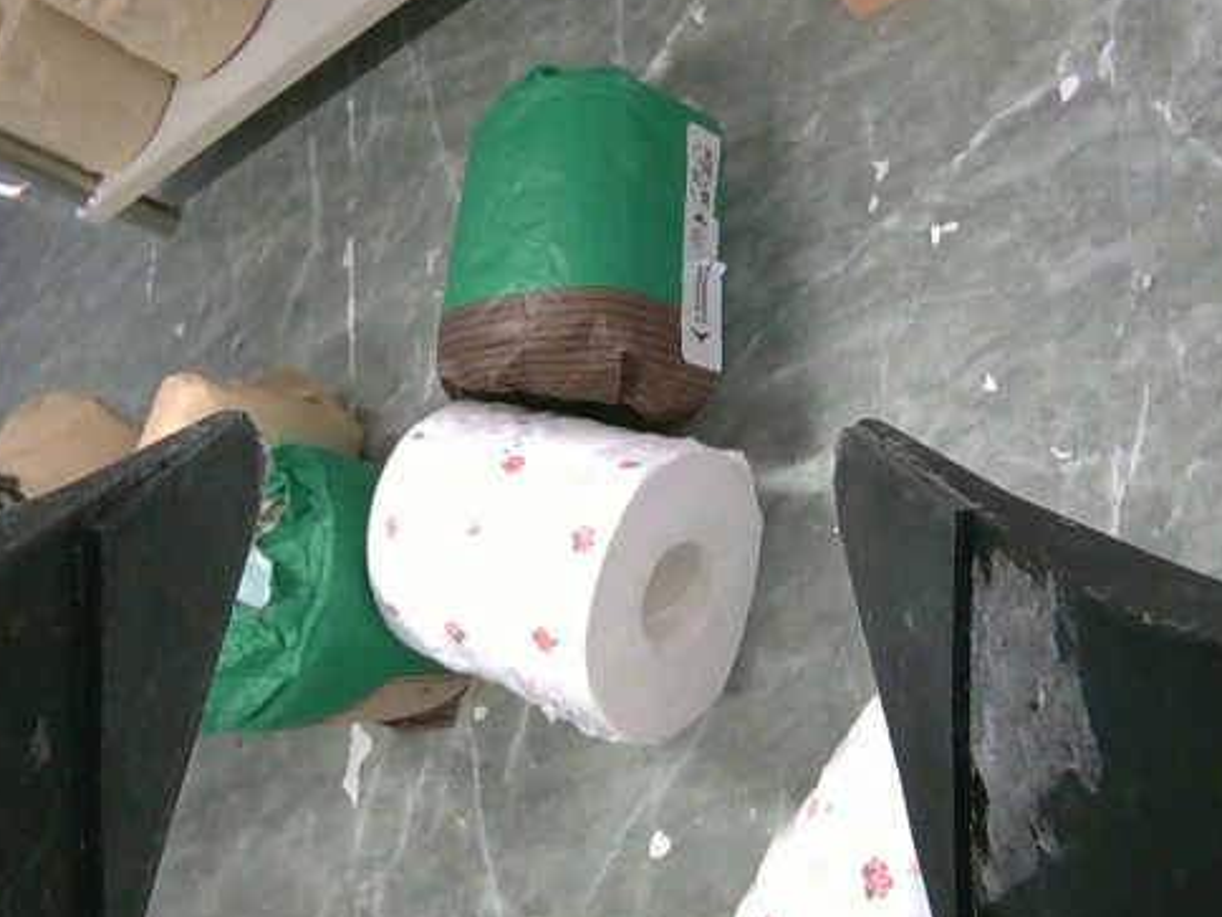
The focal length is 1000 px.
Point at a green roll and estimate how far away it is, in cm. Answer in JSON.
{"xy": [304, 658], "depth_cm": 37.6}
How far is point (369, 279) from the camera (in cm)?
60.4
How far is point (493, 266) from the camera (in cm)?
39.6
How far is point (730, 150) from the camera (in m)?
0.475
